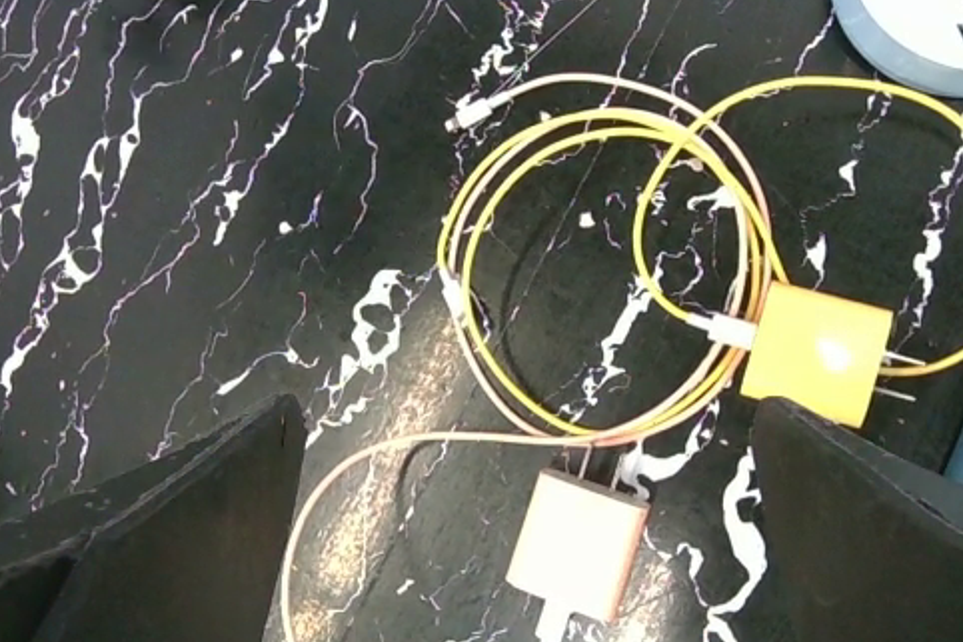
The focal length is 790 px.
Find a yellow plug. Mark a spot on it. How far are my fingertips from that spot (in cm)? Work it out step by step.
Where the fingertips would meet: pixel (526, 413), depth ≈ 14.9 cm
Yellow plug: pixel (818, 351), depth ≈ 26.6 cm
Ahead = object depth - fingertip depth = 26.6 - 14.9 = 11.7 cm
Right of the fingertips ≈ 9.8 cm
Down from the fingertips ≈ -0.6 cm
Distance = sqrt(ahead^2 + right^2 + down^2) = sqrt(11.7^2 + 9.8^2 + (-0.6)^2) = 15.3 cm
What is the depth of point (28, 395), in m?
0.369
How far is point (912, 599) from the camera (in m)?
0.086
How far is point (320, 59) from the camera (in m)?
0.358
